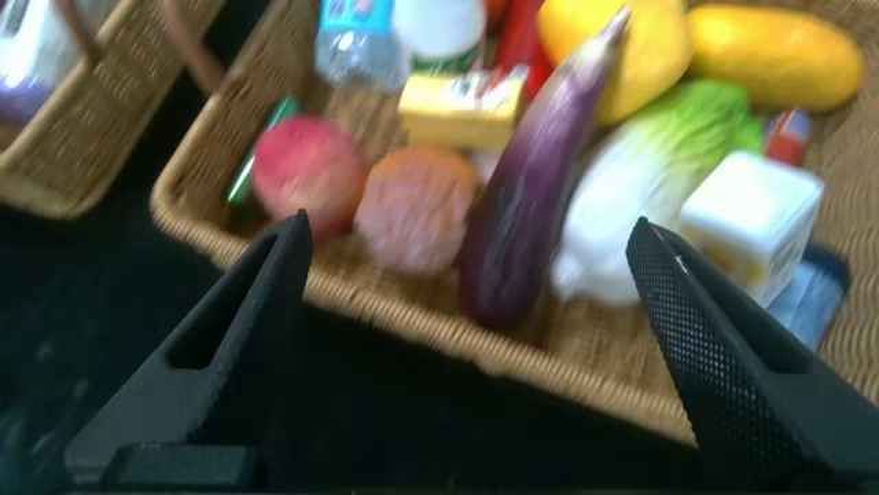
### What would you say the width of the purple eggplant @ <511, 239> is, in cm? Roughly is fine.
Around 4 centimeters across.

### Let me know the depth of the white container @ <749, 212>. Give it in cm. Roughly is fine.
Its depth is about 19 centimeters.

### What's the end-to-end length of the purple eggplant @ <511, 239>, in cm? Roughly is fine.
Probably 15 centimeters.

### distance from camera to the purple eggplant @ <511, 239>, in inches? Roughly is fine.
It's 9 inches away.

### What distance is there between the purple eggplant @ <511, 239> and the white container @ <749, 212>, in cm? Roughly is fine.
That's roughly 10 centimeters.

